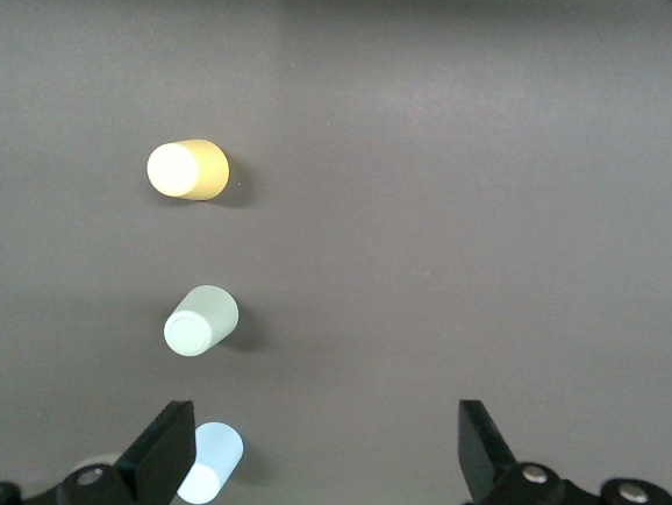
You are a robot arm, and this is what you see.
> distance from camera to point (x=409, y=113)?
55.1 cm
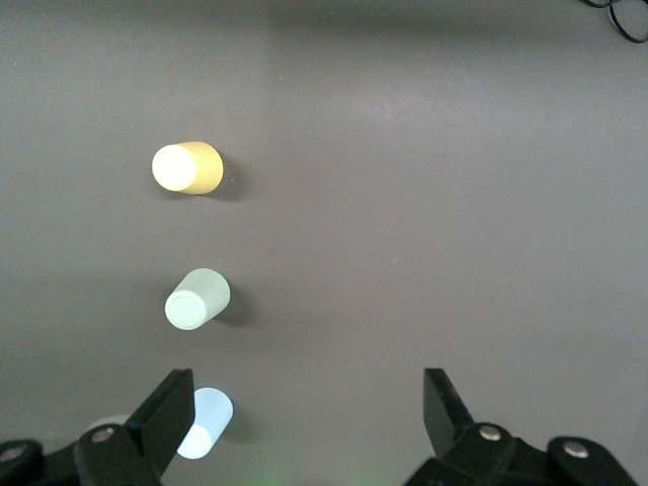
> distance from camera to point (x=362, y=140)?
55.8 cm
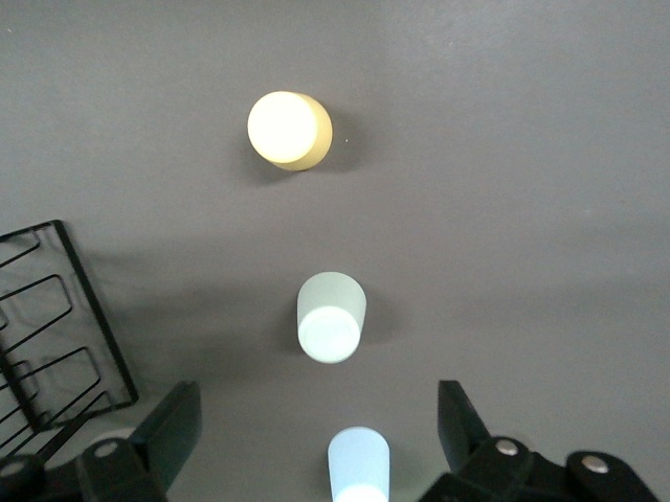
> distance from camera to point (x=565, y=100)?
40.3 cm
